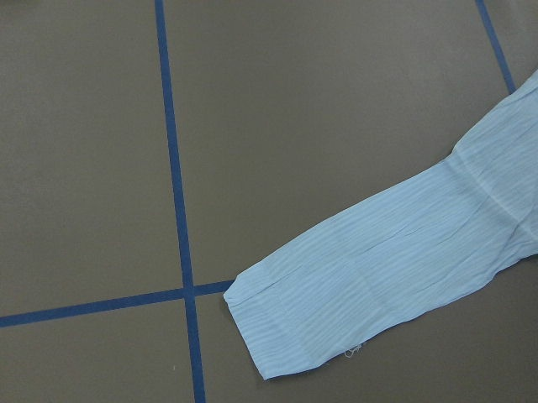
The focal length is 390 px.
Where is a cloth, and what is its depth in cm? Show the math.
Location: (417, 247)
Edge pixels: (379, 193), (452, 301)
Apparent span = √((452 − 379)² + (301 − 193)²) = 130 px
Physical span ≈ 13.1 cm
Distance from the camera = focal length × physical span ÷ apparent span = 390 × 13.1 ÷ 130 = 39.3 cm
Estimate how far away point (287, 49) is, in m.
0.465
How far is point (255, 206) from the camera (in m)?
0.413
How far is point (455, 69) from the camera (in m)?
0.467
